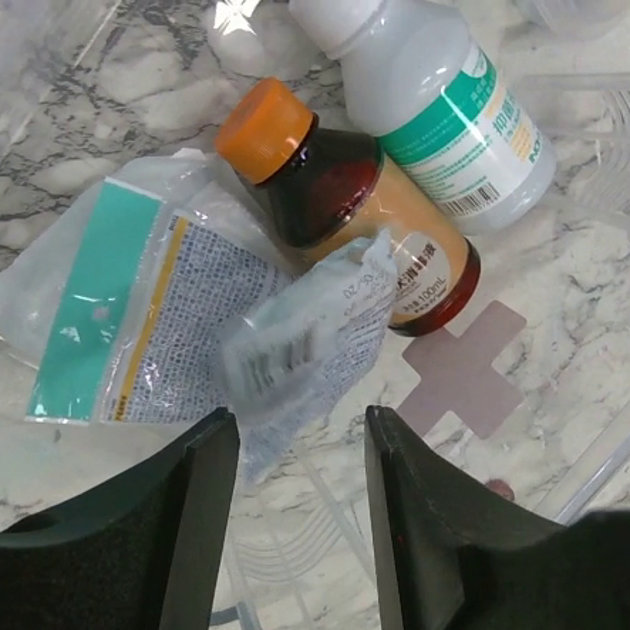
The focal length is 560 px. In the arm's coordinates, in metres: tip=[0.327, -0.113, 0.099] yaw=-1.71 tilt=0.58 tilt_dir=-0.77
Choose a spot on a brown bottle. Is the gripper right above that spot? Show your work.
Brown bottle: pixel (336, 191)
Where the gripper would land: (279, 389)
Offset right in the image: about 0.027 m
Offset up in the image: about 0.052 m
Image right, in the arm's axes = (cos(yaw), sin(yaw)) = (cos(-1.71), sin(-1.71)) = (-0.139, -0.990)
Image up, in the arm's axes = (-sin(yaw), cos(yaw)) = (0.990, -0.139)
Move = offset right * image right + offset up * image up = 0.027 * (-0.139, -0.990) + 0.052 * (0.990, -0.139) = (0.048, -0.034) m
Goal = tip + move = (0.327, -0.113) + (0.048, -0.034) = (0.375, -0.147) m
Length of the move = sqrt(0.048^2 + (-0.034)^2) = 0.059 m
Lined up (within 0.02 m)? 0.059 >= 0.02, so no
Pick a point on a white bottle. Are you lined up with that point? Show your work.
White bottle: pixel (424, 91)
Where the gripper would land: (279, 389)
Offset right in the image: about 0.055 m
Offset up in the image: about 0.080 m
Image right, in the arm's axes = (cos(yaw), sin(yaw)) = (cos(-1.71), sin(-1.71)) = (-0.139, -0.990)
Image up, in the arm's axes = (-sin(yaw), cos(yaw)) = (0.990, -0.139)
Move = offset right * image right + offset up * image up = 0.055 * (-0.139, -0.990) + 0.080 * (0.990, -0.139) = (0.072, -0.066) m
Goal = tip + move = (0.327, -0.113) + (0.072, -0.066) = (0.399, -0.179) m
Length of the move = sqrt(0.072^2 + (-0.066)^2) = 0.098 m
Lined up (within 0.02 m)? 0.098 >= 0.02, so no
